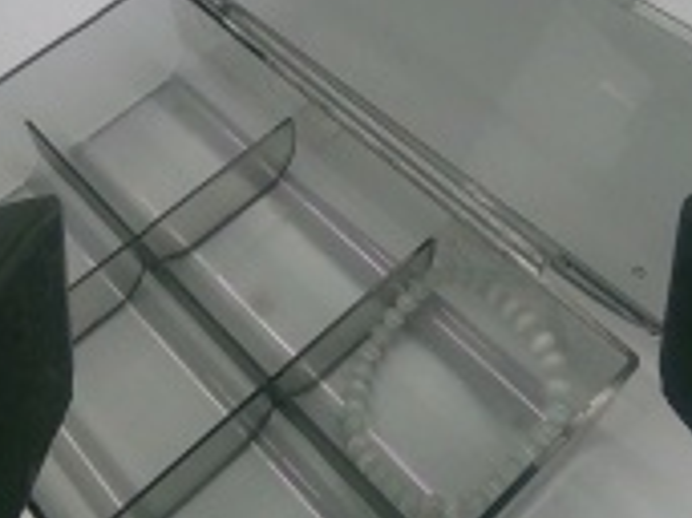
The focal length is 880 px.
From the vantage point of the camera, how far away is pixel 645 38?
307 millimetres

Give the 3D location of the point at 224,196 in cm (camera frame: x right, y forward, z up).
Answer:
(-3.8, 26.7, 1.9)

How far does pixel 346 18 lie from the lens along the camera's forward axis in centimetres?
31.8

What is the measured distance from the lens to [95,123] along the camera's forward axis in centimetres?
29.3

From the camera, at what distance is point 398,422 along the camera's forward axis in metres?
0.240

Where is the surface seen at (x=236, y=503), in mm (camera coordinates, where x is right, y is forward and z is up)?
(-29, 236, -64)

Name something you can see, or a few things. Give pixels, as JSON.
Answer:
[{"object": "pale bead bracelet", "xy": [471, 354]}]

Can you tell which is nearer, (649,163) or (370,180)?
(370,180)

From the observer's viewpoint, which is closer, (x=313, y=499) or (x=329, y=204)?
(x=313, y=499)

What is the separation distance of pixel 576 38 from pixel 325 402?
6.23 inches

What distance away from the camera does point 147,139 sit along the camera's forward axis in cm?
29.4

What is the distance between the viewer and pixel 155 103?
0.300m

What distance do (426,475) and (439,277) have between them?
0.055 m

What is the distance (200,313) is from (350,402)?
0.160ft

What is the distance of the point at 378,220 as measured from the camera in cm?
26.6

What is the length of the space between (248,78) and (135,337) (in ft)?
0.285

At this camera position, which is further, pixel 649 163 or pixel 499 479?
pixel 649 163

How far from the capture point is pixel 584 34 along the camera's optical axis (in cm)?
30.9
